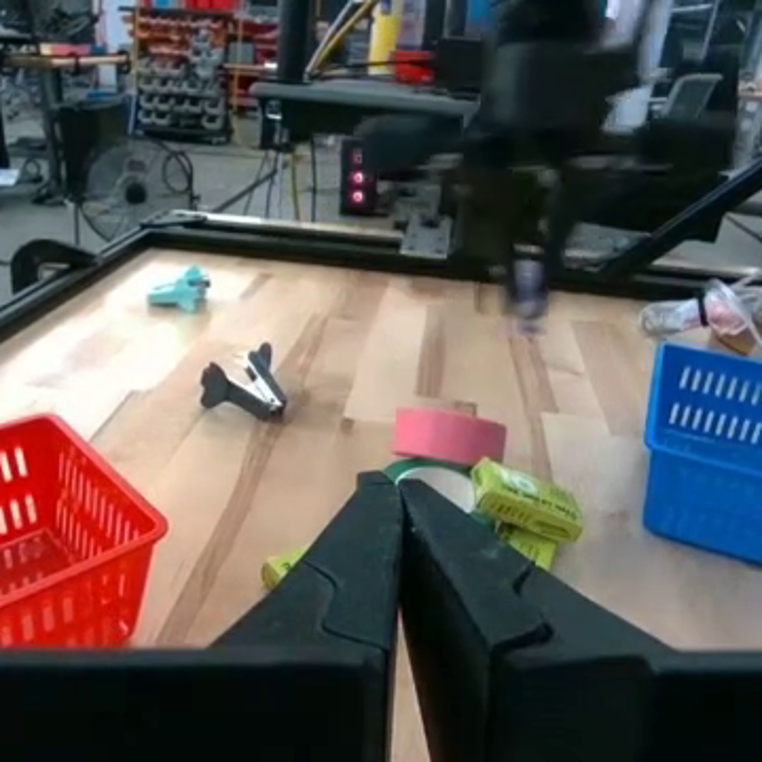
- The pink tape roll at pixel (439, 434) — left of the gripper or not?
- no
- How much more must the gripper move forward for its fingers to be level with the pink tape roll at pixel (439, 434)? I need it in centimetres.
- approx. 22.3 centimetres
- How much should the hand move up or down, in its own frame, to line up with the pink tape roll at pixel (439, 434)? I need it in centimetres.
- 8.6 centimetres down
